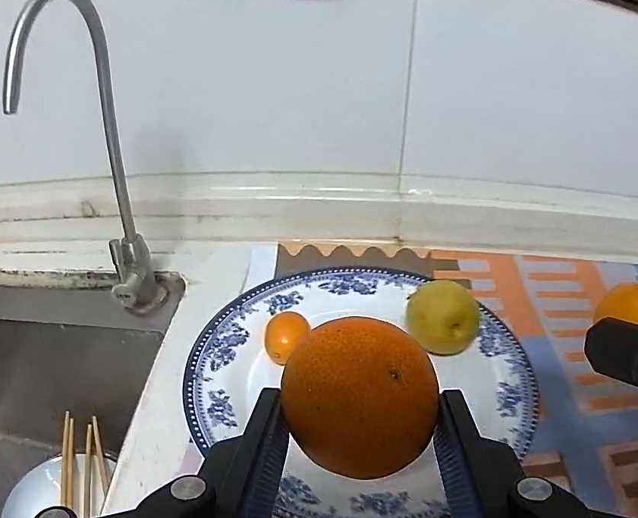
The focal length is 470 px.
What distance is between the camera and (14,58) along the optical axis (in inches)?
6.71

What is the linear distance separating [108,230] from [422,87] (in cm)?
32.8

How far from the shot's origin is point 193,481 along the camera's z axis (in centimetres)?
7.6

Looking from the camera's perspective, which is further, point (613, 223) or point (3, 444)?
point (3, 444)

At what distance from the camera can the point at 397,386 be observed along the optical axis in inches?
3.87

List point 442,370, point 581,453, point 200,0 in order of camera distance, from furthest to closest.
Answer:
point 200,0 > point 442,370 > point 581,453

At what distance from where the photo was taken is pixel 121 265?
332mm

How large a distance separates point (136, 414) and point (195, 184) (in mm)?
230

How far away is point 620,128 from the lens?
370mm

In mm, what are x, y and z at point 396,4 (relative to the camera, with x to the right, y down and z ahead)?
(58, -206, 333)

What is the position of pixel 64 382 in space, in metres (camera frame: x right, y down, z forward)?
(-0.249, 0.115, 0.394)

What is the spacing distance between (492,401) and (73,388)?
374 mm

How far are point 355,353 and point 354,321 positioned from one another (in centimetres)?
1.2

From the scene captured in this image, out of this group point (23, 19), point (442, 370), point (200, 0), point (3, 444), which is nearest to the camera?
point (23, 19)

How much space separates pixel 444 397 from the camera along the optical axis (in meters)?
0.107

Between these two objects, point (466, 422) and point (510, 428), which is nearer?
point (466, 422)

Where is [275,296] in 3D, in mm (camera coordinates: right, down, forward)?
(-32, 28, 346)

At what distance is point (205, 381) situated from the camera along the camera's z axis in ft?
0.901

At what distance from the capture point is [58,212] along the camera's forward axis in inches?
17.06

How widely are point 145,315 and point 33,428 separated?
0.813 ft

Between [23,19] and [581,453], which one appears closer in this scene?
[23,19]

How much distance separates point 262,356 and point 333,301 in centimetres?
7.5

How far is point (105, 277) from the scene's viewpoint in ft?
1.323
